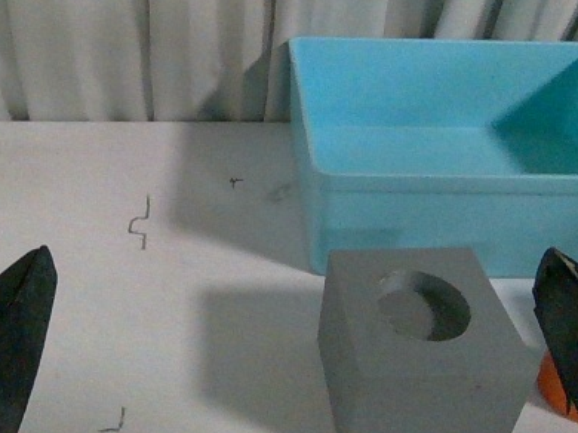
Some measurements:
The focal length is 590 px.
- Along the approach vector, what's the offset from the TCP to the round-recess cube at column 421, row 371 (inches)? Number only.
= 4.4
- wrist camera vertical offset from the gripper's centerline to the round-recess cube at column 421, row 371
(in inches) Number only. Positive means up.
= -6.9
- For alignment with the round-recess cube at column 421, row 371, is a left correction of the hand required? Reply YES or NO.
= NO
